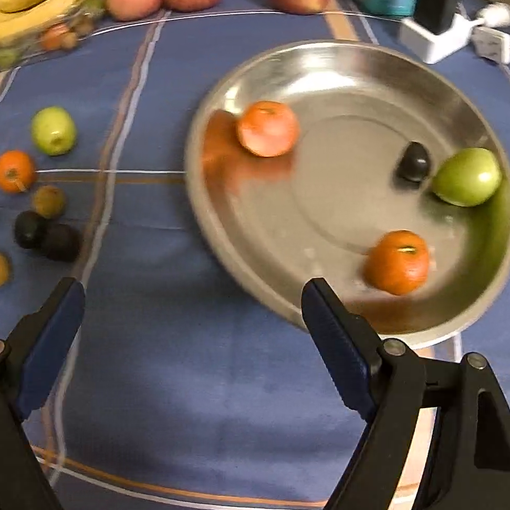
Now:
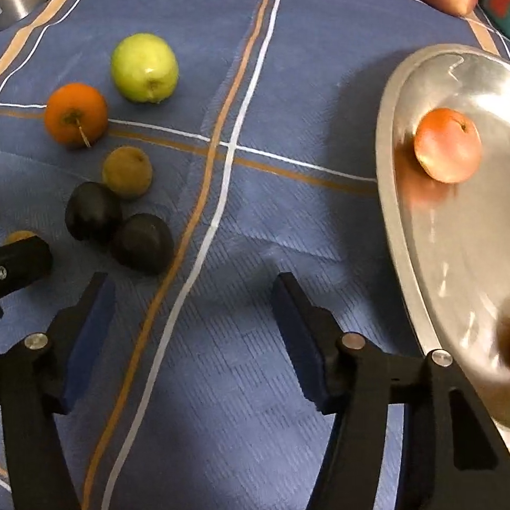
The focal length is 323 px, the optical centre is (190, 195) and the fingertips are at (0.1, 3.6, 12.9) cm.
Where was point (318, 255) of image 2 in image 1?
[173, 228]
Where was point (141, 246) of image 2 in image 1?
[58, 244]
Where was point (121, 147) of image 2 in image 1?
[43, 187]
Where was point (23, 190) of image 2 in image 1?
out of view
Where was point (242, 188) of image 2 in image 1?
[123, 197]
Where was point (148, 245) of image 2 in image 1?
[62, 243]
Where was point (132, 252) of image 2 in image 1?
[53, 250]
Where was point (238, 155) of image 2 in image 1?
[118, 176]
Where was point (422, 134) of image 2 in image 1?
[241, 127]
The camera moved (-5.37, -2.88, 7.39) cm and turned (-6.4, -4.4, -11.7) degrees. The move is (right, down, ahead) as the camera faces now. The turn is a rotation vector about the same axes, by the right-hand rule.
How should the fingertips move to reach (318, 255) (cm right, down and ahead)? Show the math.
In image 1: (173, 228)
Lens distortion: too large to triangulate
Depth by eye ≈ 13.1 cm
Right of the camera ≈ 5.6 cm
Down from the camera ≈ 2.6 cm
Offset = (right, down, depth) - fingertips = (5.6, 2.6, 13.1) - (0.1, 3.6, 12.9) = (5.5, -1.0, 0.2) cm
Between the fingers? no
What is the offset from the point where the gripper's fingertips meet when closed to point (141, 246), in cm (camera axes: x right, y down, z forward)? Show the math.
In image 1: (58, 244)
Lens distortion: small
Without the rotation = (58, 244) rotated by (6.4, 4.4, 11.7) degrees = (83, 183)
Disparity in y = 183 - 246 = -63 px
Pixels from centre = 183 - 195 = -12 px
Depth = (focal length · move down - pixels from centre · move ahead) / disparity = (323 · (-2.88) - (-12) · 7.39) / (-63) = (-930.24 - (-88.68)) / (-63) = -841.56 / (-63) = 13.4 cm
Right of the camera = (x - centre x) · depth / focal length = (141 - 190) · 13.4 / 323 = -2.0 cm
Down from the camera = (y - centre y) · depth / focal length = (246 - 195) · 13.4 / 323 = 2.1 cm
Offset = (right, down, depth) - fingertips = (-2.0, 2.1, 13.4) - (0.1, 3.6, 12.9) = (-2.1, -1.5, 0.5) cm
Between the fingers? maybe
